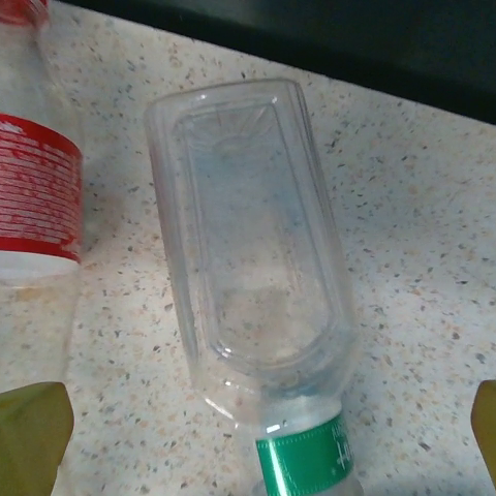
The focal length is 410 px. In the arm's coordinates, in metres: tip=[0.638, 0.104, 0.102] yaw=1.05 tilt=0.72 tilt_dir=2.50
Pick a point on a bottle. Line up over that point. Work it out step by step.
Bottle: pixel (261, 286)
Where the gripper would land: (257, 388)
Error right in the picture ≈ 0.004 m
Error up in the picture ≈ 0.041 m
Picture right, in the arm's axes = (cos(yaw), sin(yaw)) = (cos(1.05), sin(1.05)) = (0.498, 0.867)
Picture up, in the arm's axes = (-sin(yaw), cos(yaw)) = (-0.867, 0.498)
Move = error right × picture right + error up × picture up = 0.004 × (0.498, 0.867) + 0.041 × (-0.867, 0.498) = (-0.034, 0.024) m
Target = tip + move = (0.638, 0.104) + (-0.034, 0.024) = (0.604, 0.128) m
Length of the move = √((-0.034)² + 0.024²) = 0.042 m
Lined up already (within 0.02 m)? 0.042 ≥ 0.02, so no
